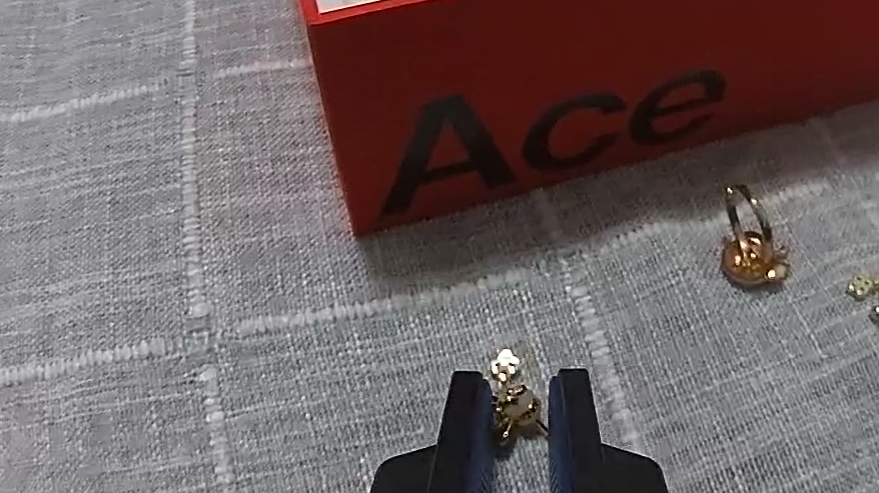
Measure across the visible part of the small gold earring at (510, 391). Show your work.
Real span ≈ 1.5 cm
Edges: (500, 350), (522, 436)
Apparent span = √((522 - 500)² + (436 - 350)²) = 89 px
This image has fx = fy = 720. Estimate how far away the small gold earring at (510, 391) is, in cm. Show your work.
Depth = focal length × real span / apparent span = 720 × 1.5 / 89 = 12.1 cm
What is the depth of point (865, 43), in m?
0.143
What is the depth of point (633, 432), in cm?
11.4
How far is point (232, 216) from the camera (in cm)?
13.3
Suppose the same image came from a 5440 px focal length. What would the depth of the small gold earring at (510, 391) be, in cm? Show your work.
Depth = focal length × real span / apparent span = 5440 × 1.5 / 89 = 91.7 cm
